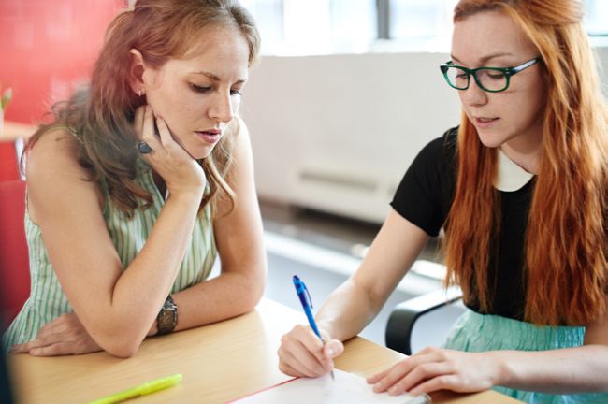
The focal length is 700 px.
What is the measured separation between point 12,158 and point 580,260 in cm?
93

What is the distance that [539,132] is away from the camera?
121cm

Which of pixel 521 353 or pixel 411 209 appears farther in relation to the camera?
pixel 411 209

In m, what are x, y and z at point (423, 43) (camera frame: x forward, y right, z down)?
(3.65, 0.62, -0.83)

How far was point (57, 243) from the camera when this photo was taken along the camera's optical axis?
2.78ft

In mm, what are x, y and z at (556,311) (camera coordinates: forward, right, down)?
(1212, 439, 191)

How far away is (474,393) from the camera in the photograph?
0.90 metres

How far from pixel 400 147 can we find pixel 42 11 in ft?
10.6

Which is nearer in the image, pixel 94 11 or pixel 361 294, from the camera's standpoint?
pixel 94 11

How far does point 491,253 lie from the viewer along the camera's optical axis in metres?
1.33

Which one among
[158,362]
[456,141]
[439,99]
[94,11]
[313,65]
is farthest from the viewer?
[313,65]

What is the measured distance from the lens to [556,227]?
117 centimetres

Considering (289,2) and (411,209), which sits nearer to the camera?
(411,209)

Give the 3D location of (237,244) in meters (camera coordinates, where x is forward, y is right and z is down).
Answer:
(1.24, -0.12, 0.08)

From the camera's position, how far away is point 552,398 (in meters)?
1.22

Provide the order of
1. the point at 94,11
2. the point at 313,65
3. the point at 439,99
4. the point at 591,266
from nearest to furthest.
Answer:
the point at 94,11 → the point at 591,266 → the point at 439,99 → the point at 313,65

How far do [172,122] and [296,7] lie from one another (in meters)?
3.21

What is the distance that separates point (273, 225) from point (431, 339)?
175 cm

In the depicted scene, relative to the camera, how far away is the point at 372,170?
3.88m

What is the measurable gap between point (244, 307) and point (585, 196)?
60 centimetres

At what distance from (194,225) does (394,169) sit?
2784 mm

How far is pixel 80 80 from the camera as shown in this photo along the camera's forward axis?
67 cm

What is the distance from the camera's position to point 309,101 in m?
4.15
